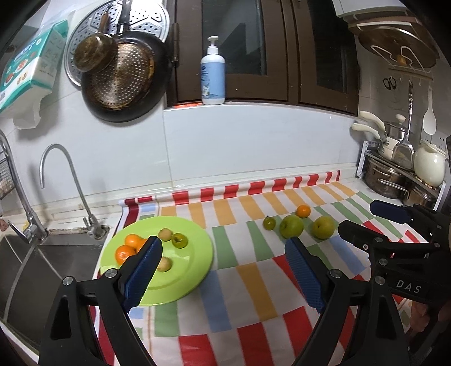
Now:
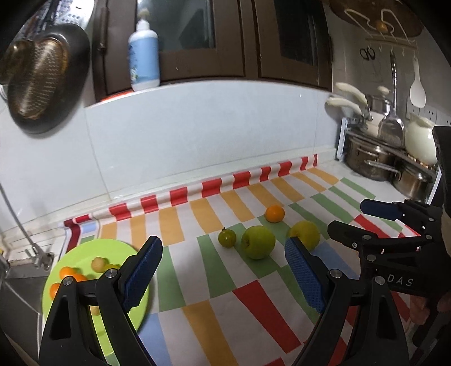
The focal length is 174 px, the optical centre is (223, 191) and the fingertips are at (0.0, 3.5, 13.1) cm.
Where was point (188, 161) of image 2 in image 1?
[241, 165]
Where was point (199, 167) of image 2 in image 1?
[249, 171]
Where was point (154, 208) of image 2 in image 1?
[209, 198]
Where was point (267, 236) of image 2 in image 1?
[299, 223]
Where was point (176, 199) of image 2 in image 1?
[228, 194]
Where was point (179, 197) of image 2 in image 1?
[230, 192]
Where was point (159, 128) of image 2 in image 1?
[223, 136]
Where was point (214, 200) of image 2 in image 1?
[257, 198]
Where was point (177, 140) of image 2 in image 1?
[235, 148]
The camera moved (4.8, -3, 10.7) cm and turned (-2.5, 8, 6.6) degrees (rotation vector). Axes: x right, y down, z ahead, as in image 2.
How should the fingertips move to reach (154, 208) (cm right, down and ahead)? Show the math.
Match in image 1: (209, 198)
Lens distortion: too large to triangulate
Estimated depth ~ 35.1 cm
Right of the camera ~ -14.9 cm
Down from the camera ~ 3.7 cm
From the fingertips = (right, down, depth) - fingertips = (-14.9, 3.7, 35.1) - (0.0, 3.5, 13.1) = (-14.9, 0.2, 22.0) cm
Between the fingers? no
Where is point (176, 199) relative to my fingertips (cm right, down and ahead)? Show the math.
Match in image 1: (228, 194)
Lens distortion: small
Corrected for the turn = (228, 194) rotated by (2.5, -8, -6.6) degrees = (204, 187)
Parallax in x = 204 - 176 = 28 px
Pixels from centre = 204 - 223 = -19 px
Depth = (focal length * move right - pixels from centre * move ahead) / parallax = (174 * 4.8 - (-19) * 10.7) / 28 = (835.2 - (-203.3)) / 28 = 1038.5 / 28 = 37.1 cm
Right of the camera ~ -10.3 cm
Down from the camera ~ 1.8 cm
From the fingertips = (right, down, depth) - fingertips = (-10.3, 1.8, 37.1) - (0.0, 3.5, 13.1) = (-10.3, -1.7, 24.0) cm
Between the fingers? no
